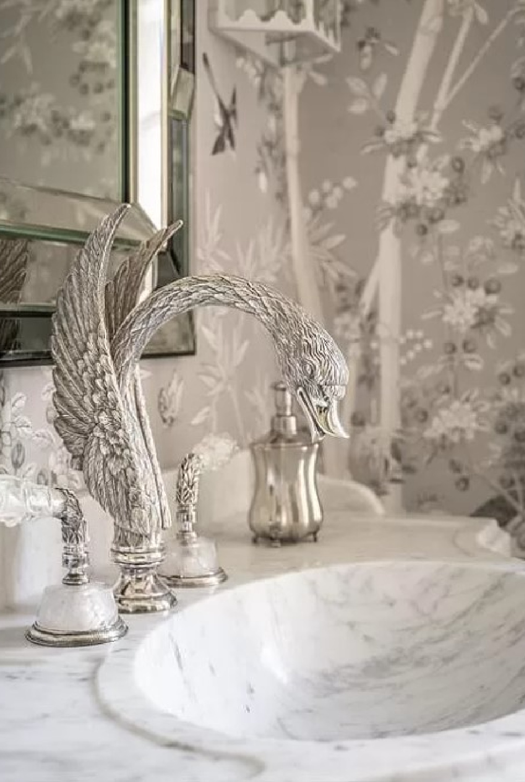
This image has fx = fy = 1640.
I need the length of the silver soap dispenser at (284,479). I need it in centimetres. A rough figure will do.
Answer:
16
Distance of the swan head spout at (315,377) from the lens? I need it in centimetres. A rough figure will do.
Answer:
133
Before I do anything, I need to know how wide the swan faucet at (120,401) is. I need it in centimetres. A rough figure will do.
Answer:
25
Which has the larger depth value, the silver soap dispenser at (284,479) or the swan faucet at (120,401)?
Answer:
silver soap dispenser
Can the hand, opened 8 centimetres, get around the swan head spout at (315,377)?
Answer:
yes
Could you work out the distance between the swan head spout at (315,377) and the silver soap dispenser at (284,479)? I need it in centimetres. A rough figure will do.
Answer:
34
